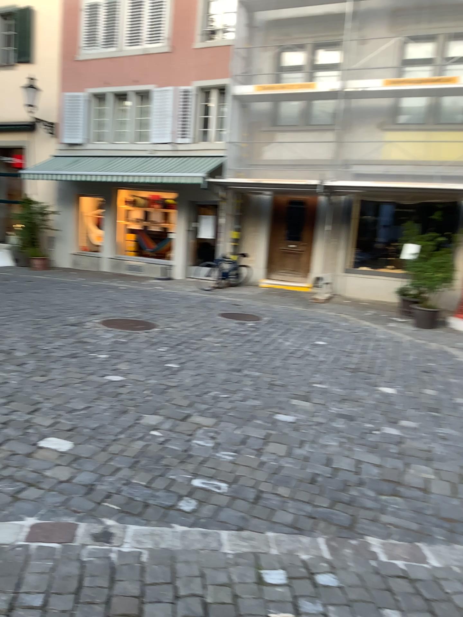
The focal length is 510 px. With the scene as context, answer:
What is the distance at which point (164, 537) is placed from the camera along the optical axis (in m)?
2.24

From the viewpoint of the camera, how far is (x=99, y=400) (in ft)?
12.6

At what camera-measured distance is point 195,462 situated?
299 centimetres

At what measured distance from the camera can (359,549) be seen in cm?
231

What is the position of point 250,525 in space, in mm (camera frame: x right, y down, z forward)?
(95, 1055, 2410)

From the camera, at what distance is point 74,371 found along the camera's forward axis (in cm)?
449

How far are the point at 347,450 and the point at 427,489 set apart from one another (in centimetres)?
56

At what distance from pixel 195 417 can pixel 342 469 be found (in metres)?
1.14

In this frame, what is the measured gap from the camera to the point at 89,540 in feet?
7.12

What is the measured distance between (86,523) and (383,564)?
1.32 m

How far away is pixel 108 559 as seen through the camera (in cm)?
205

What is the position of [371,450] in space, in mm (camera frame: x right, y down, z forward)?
(935, 990, 3396)

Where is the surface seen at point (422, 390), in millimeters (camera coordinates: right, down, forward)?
(1853, 860, 4949)

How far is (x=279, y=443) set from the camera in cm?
338

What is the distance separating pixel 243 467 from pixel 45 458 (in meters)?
1.12

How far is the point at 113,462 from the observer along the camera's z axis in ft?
9.47
